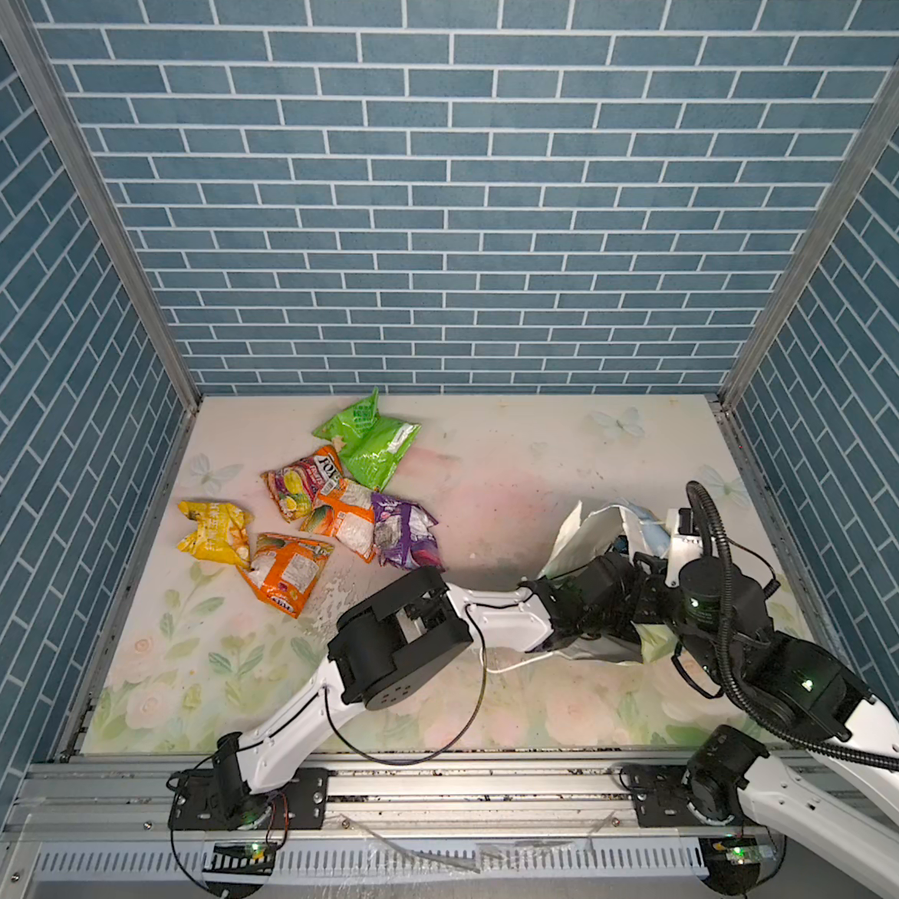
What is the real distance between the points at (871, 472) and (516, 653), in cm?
61.1
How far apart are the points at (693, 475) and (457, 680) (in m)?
0.641
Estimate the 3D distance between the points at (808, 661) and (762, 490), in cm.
72.8
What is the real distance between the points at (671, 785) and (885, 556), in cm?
46.6
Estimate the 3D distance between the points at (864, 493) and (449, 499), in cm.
67.6
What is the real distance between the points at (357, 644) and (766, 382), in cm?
101.8
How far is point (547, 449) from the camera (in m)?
1.167
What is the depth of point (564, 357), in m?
1.212
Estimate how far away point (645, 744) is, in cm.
80.3
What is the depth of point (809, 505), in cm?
102.1
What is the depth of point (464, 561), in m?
0.994
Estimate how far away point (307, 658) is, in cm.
88.1
